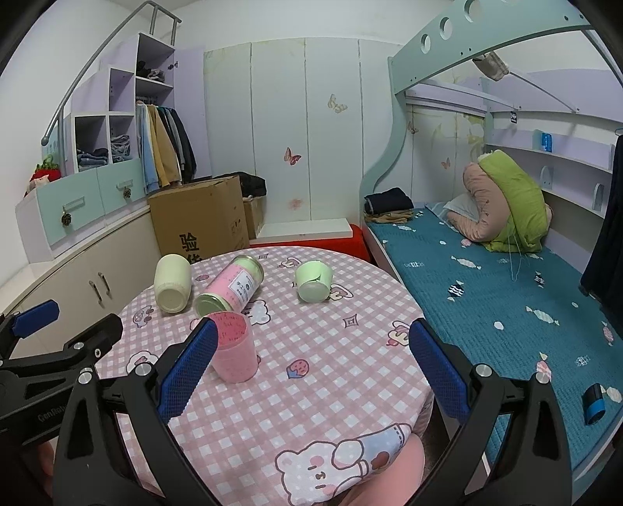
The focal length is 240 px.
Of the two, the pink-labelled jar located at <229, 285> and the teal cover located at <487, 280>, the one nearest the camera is the pink-labelled jar.
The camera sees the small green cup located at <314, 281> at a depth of 37 cm.
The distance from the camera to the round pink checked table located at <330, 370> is 26 cm.
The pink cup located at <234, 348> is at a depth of 23 cm.
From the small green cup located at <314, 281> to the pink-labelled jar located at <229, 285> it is 13 cm.
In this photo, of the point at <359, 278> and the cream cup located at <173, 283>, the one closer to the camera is the cream cup located at <173, 283>.
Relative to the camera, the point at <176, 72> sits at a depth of 118 cm.
